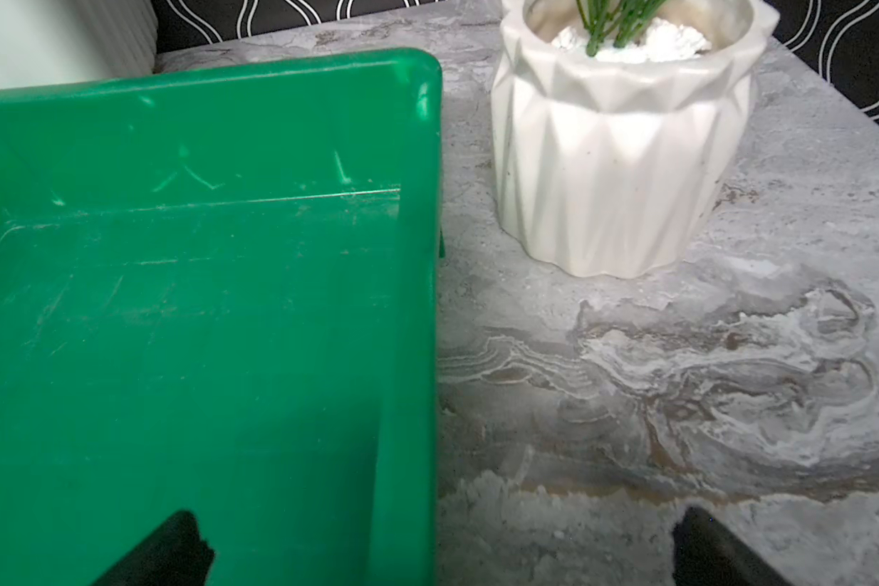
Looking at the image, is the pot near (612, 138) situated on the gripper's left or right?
Relative to the end effector, the pot near (612, 138) falls on the right.
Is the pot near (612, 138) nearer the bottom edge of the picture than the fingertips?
No.
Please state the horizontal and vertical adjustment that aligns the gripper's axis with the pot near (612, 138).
To line the gripper up with the pot near (612, 138) in its own frame, it should move 2.0 in right and 2.2 in up.
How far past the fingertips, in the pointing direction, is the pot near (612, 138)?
Ignoring sideways offset, the pot near (612, 138) is ahead of the fingertips along the gripper's axis by 3.4 in.
